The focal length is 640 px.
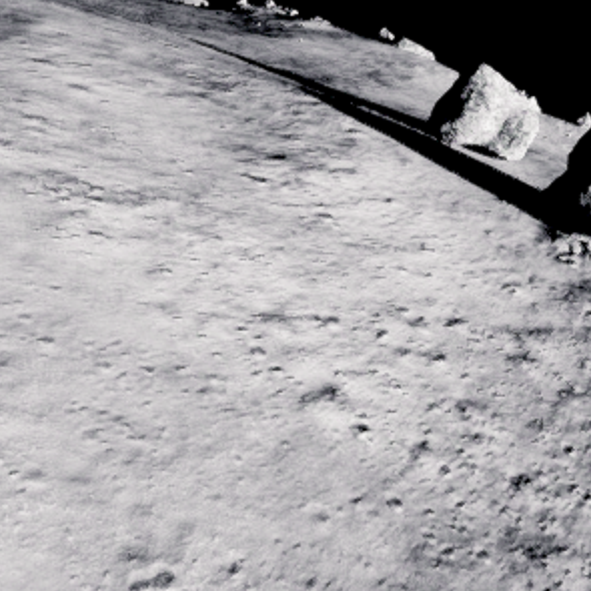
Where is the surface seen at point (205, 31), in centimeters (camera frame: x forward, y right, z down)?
(7187, -1085, -3164)

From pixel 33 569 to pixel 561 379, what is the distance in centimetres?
1897

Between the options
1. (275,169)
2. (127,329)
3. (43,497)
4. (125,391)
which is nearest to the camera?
(43,497)

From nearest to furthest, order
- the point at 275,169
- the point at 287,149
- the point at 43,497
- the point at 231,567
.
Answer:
the point at 43,497 < the point at 231,567 < the point at 275,169 < the point at 287,149

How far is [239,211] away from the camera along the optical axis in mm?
24732

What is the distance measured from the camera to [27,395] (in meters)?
13.4

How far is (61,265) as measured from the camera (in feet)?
56.4

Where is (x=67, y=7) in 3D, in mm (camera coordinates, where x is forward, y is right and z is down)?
(43893, -16886, -21210)

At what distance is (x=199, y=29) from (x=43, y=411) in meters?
68.5

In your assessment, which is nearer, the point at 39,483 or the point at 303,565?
the point at 39,483

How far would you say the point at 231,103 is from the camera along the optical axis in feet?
116

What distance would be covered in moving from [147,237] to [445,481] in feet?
36.2

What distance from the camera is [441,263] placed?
28303 millimetres

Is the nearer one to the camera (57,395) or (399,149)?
(57,395)

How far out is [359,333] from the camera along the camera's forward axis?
2153 centimetres

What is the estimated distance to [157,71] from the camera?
34.8 m

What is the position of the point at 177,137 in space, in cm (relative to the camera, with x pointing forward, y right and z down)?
(2775, -528, -714)

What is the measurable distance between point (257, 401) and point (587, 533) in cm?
921

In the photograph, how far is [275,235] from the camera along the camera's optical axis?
80.5ft

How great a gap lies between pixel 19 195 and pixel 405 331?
13.3 meters

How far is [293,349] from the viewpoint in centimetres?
1936

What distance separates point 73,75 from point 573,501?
2576cm

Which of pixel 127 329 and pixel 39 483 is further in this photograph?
pixel 127 329
